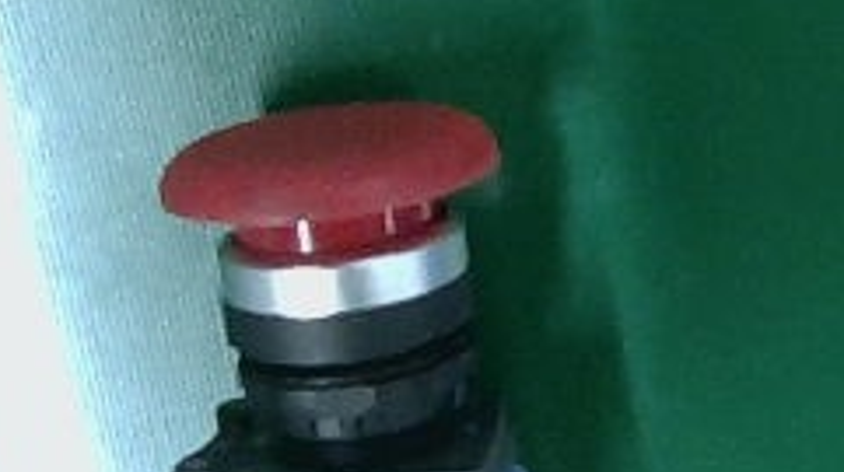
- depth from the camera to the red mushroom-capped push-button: 18.1 centimetres.
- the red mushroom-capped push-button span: 3.9 centimetres.
